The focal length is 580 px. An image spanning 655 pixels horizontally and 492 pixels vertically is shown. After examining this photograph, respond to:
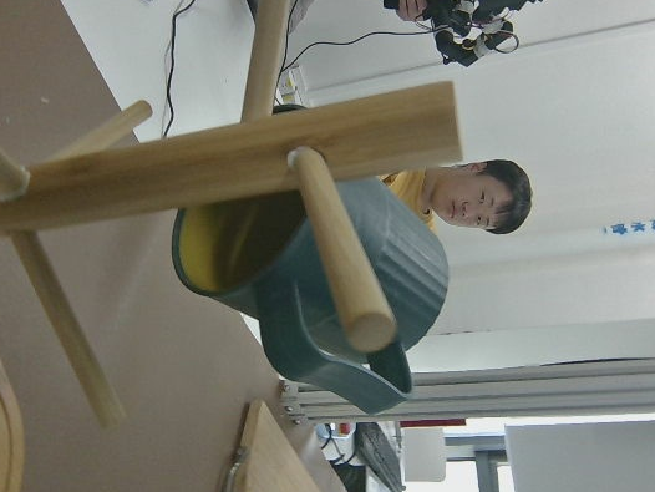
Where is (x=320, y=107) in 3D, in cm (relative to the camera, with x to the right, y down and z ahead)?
(-0.2, -4.3, 17.8)

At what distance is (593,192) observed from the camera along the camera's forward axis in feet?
8.489

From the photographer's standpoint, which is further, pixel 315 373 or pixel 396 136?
pixel 315 373

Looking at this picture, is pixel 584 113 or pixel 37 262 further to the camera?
pixel 584 113

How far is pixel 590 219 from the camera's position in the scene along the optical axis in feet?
8.705

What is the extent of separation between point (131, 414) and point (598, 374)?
19.74 inches

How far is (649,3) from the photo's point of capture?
2.137 meters

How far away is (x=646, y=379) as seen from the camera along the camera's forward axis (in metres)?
0.649

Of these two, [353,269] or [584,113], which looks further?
[584,113]

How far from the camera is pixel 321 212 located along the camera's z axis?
146 mm

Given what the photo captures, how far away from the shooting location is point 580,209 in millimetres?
2638

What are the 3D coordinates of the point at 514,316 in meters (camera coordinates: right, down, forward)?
(0.862, 0.326, 2.729)

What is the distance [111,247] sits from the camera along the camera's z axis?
0.466 m

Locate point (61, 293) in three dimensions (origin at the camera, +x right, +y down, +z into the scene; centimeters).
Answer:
(-10.1, 1.8, 21.6)

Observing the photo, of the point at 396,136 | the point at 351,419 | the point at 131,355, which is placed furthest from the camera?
the point at 351,419

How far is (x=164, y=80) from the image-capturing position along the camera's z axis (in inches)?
30.91

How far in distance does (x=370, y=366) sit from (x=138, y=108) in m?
0.158

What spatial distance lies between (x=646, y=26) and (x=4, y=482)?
249.9 cm

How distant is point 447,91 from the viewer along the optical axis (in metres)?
0.165

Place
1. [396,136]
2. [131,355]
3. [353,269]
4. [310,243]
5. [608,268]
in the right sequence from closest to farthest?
1. [353,269]
2. [396,136]
3. [310,243]
4. [131,355]
5. [608,268]

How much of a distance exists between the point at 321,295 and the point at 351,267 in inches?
2.97

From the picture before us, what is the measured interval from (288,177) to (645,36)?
2.478m
